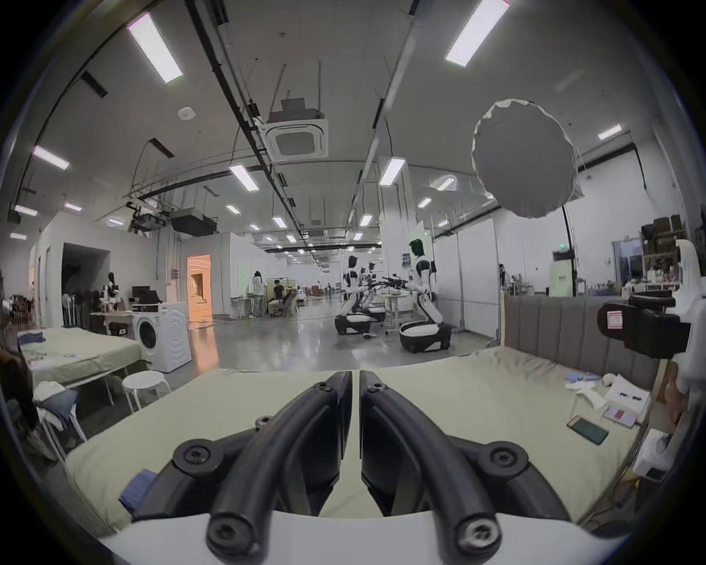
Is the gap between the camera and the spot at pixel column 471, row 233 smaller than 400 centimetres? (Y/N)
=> Y.
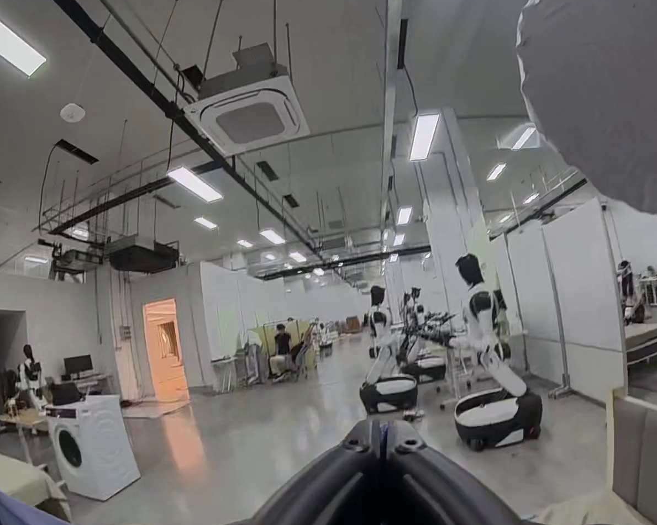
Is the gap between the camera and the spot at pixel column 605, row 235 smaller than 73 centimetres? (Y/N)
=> N.
